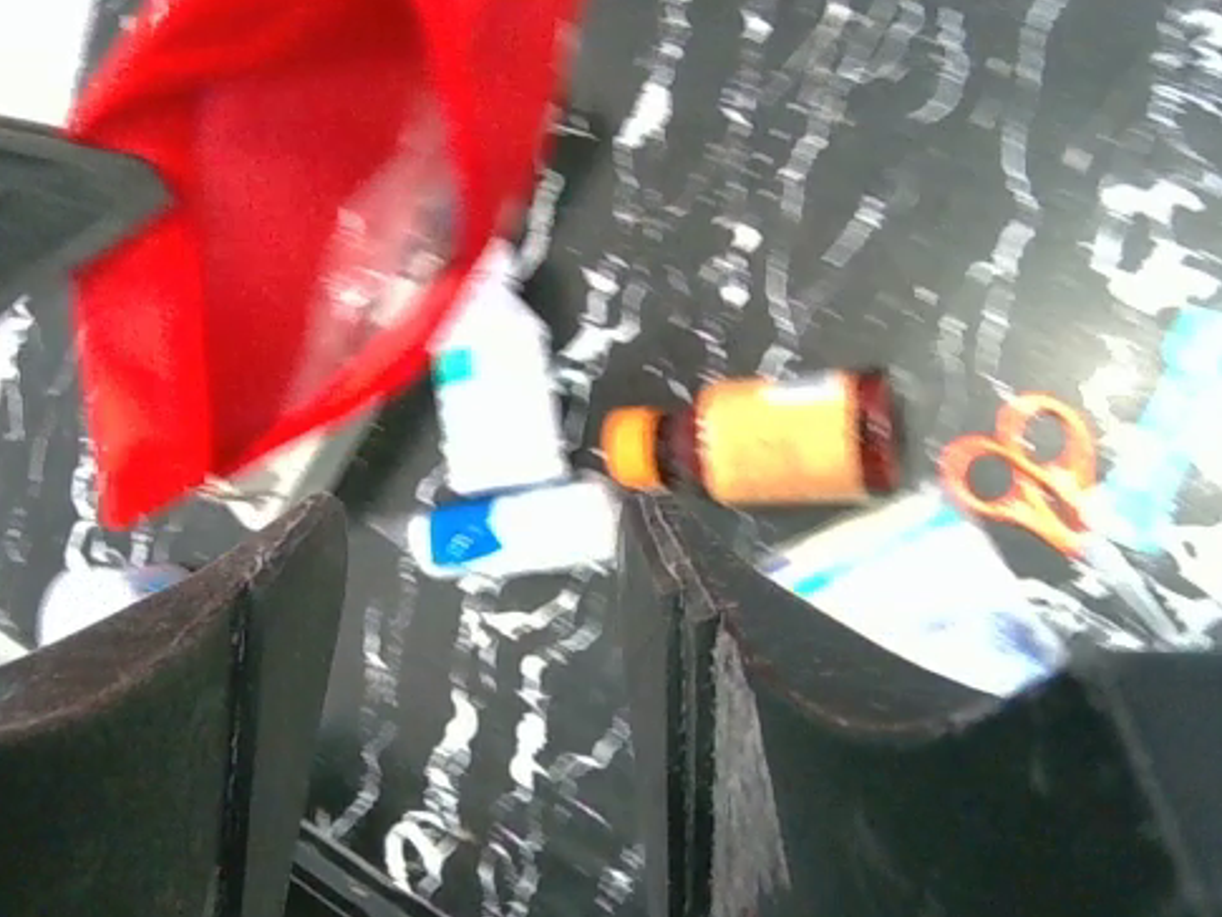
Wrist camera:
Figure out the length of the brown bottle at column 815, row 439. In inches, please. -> 4.0 in
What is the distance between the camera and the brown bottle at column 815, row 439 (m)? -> 0.313 m
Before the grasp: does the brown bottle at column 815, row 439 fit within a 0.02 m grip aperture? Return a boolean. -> false
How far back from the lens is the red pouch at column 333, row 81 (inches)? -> 8.8 in
